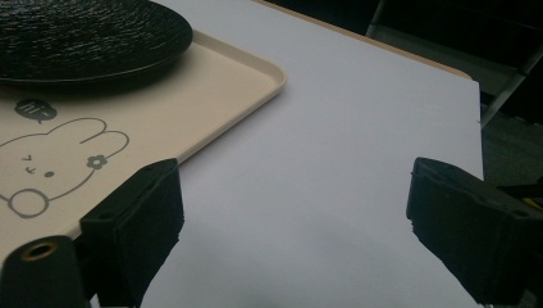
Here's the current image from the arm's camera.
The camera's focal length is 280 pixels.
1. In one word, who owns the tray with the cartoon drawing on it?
Unknown
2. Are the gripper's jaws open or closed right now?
The gripper's jaws are open, with a wide gap between them.
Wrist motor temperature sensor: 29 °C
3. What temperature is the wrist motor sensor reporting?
29 °C
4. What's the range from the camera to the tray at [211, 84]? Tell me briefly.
It's 263 millimeters away.
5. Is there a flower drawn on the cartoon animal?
Yes, there is a small flower drawn near its ear.
